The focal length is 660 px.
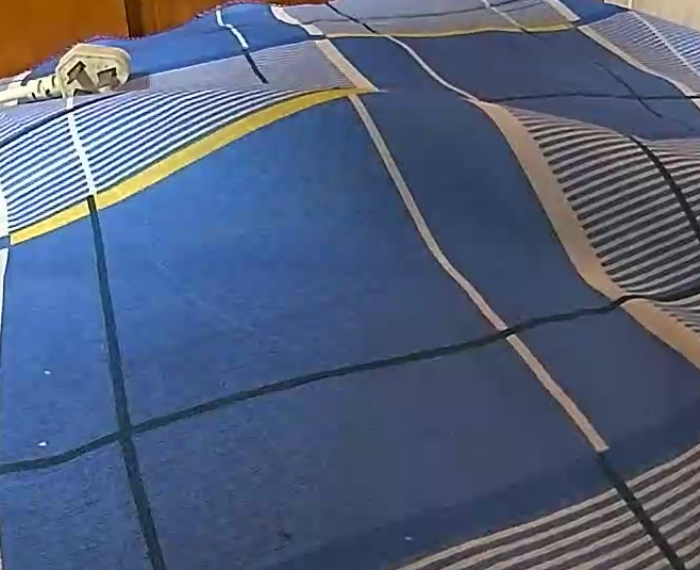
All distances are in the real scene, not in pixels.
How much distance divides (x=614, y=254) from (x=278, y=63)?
0.690ft

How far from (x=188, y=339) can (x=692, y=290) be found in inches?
5.76

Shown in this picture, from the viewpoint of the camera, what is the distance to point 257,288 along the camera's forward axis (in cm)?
18.1

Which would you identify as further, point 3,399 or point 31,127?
point 31,127

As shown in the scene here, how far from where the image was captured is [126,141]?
0.743 feet

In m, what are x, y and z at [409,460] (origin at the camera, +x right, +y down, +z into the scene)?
(0.012, 0.037, 0.133)

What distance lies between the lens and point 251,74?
323mm

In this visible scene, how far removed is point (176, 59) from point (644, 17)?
29.8cm

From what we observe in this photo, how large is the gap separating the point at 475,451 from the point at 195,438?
61mm

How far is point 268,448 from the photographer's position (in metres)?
0.137

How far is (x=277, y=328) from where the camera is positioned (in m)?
0.168

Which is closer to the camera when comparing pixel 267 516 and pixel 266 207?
pixel 267 516

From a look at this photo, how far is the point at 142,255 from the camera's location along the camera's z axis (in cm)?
19.6

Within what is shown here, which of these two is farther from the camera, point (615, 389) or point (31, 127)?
point (31, 127)

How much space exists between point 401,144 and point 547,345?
0.084m

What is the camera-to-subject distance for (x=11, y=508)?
124mm

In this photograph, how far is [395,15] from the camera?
0.409 metres

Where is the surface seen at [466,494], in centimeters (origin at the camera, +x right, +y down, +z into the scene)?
(2.4, 4.2, 12.6)

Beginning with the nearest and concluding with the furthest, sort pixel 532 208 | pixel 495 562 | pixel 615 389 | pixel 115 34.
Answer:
pixel 495 562 → pixel 615 389 → pixel 532 208 → pixel 115 34

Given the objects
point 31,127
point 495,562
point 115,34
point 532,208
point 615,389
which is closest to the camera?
point 495,562

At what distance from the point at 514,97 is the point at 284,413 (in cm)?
21.2

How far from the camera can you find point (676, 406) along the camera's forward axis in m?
0.140

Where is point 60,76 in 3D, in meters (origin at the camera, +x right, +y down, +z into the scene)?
(-0.141, -0.107, 0.289)
